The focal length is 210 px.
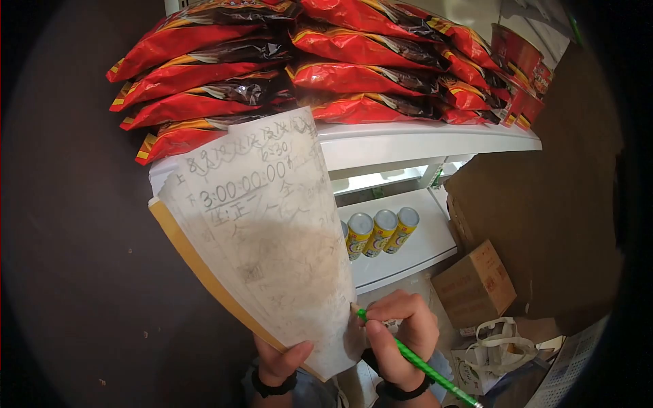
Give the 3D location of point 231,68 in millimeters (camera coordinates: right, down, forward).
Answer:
(-69, -115, 143)

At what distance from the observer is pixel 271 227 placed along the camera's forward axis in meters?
0.107

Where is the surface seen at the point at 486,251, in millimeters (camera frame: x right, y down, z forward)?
(633, 183, 540)

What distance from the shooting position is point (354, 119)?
0.670 feet

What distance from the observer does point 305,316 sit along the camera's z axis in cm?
14.0

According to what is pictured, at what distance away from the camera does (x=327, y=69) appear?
0.505 feet

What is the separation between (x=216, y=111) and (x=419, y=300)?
23.0cm

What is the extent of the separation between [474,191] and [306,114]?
2.739 feet

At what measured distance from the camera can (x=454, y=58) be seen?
15.0 centimetres

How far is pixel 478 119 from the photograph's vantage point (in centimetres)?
23.5

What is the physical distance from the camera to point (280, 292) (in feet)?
0.406

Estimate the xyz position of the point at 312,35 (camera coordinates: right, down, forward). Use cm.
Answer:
(0.0, -13.1, 12.7)

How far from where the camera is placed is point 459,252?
29.30 inches

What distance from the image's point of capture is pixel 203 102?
15.0 centimetres

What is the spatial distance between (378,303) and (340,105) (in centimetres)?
18.2

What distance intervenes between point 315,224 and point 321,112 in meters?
0.112

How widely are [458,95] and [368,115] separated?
0.396ft
